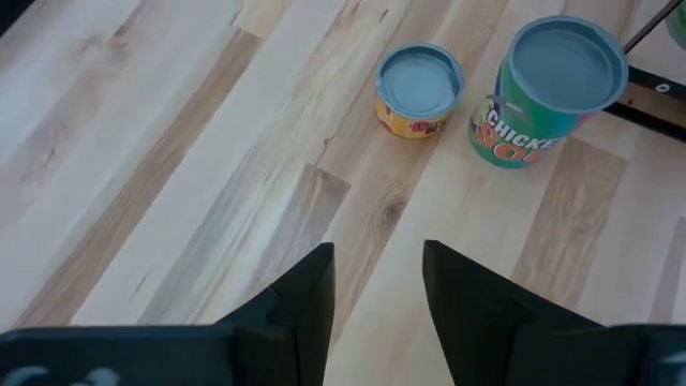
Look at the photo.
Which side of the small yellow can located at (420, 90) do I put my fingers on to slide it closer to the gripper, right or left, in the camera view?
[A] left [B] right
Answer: B
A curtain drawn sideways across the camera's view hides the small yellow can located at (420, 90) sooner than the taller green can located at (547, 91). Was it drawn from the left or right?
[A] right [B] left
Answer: B
